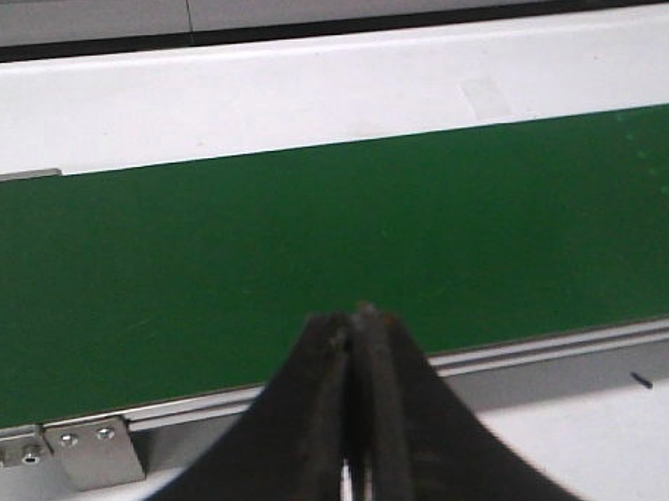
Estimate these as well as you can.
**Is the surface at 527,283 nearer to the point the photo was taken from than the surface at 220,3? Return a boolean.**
True

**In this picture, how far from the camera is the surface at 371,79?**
57.4 centimeters

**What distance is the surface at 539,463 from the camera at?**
38.9 centimeters

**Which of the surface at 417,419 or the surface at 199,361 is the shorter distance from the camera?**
The surface at 417,419

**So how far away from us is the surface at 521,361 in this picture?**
36.4 centimeters

